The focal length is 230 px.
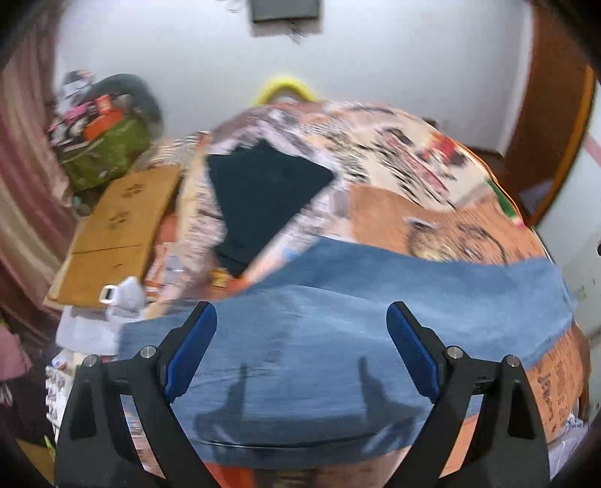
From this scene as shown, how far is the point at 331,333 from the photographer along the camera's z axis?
0.675ft

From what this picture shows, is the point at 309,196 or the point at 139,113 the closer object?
the point at 309,196

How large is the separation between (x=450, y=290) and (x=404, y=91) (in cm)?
159.1

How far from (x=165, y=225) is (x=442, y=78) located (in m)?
1.896

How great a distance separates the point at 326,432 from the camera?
5.24 inches

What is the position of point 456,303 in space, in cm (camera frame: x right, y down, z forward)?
(18.9, 7.4, 22.9)

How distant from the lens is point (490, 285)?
244mm

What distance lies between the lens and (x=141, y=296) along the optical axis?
1.235 feet

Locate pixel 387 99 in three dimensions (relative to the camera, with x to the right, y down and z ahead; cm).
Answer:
(60.0, -99.5, 130.2)

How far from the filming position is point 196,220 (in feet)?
1.428

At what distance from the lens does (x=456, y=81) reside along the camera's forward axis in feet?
3.666

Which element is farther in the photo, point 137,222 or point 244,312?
point 137,222

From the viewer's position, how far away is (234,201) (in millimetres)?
459

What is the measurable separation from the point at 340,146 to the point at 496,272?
1.623 feet

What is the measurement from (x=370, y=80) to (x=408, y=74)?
0.289 metres

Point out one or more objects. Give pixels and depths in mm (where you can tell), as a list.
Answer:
- patterned orange cover (432, 225): 395 mm
- folded dark garment (263, 195): 459 mm
- cardboard box (117, 233): 467 mm
- green bag (109, 154)

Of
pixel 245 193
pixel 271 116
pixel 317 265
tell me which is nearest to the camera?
pixel 317 265

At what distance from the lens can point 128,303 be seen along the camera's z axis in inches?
13.51
